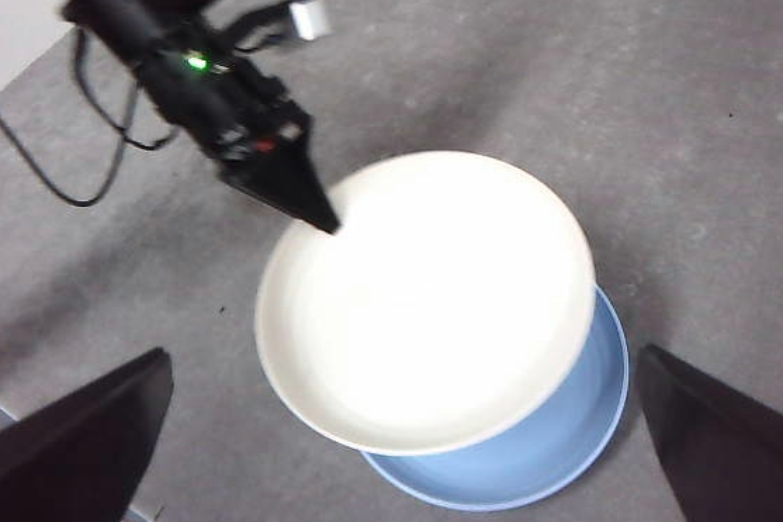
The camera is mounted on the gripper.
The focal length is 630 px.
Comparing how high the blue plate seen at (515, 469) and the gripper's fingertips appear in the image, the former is lower.
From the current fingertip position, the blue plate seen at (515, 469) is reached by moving 7.1 centimetres to the right, 22.7 centimetres down and 21.6 centimetres forward.
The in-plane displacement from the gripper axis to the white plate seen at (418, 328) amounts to 0.8 centimetres to the right and 12.7 centimetres down.
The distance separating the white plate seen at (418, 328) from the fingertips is 25.6 centimetres.
